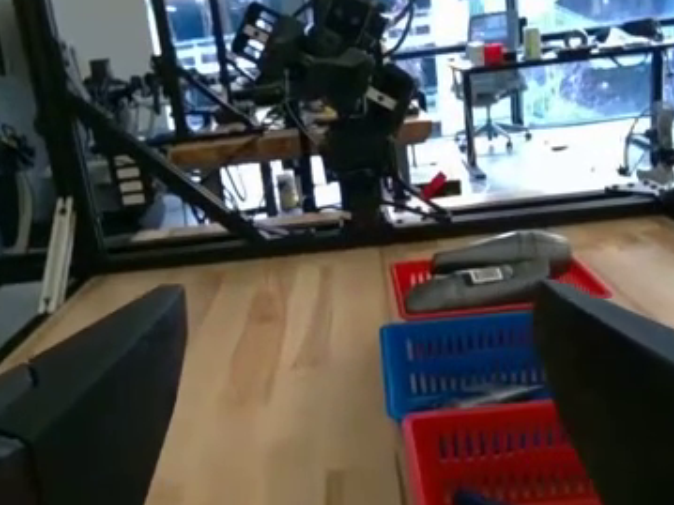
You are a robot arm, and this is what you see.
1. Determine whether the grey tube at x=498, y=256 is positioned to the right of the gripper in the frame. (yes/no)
Yes
